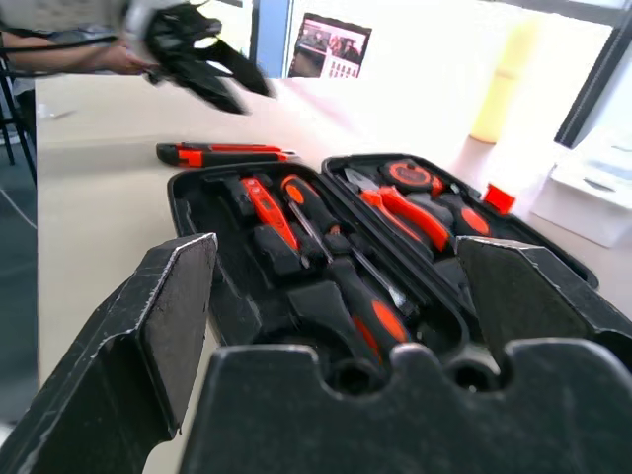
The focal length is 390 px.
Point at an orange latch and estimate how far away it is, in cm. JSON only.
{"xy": [499, 197], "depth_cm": 38.8}
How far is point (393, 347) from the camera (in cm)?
22.1
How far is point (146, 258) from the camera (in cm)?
7.4
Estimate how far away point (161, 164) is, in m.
0.431
